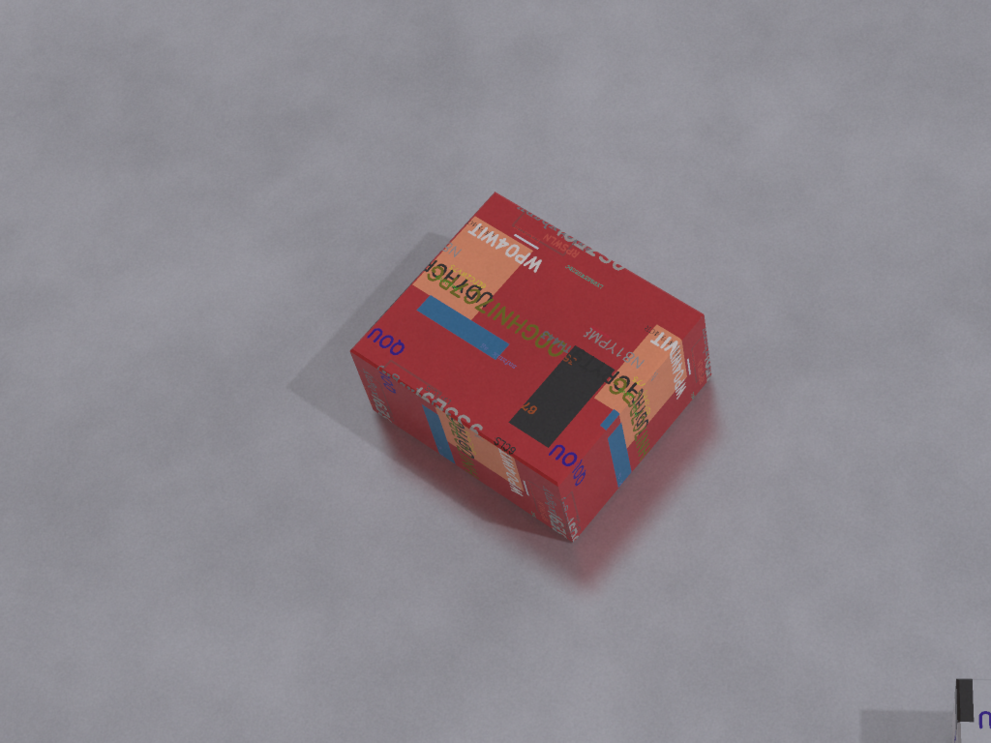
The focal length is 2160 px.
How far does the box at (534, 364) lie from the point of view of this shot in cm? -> 64.0 centimeters
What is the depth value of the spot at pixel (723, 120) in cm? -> 72.2 centimeters
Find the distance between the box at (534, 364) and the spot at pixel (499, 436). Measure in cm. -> 2.6 centimeters
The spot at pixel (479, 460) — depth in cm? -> 65.0 centimeters
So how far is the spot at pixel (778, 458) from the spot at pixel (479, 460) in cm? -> 9.1 centimeters
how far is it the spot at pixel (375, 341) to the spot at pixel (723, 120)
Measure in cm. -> 15.2 centimeters
